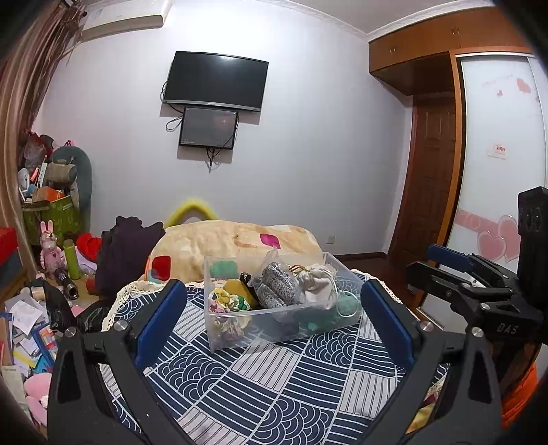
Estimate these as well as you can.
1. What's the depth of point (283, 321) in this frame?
Approximately 25.6 cm.
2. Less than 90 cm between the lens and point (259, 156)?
Nope.
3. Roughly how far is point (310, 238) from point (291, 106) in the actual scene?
Approximately 112.0 cm.
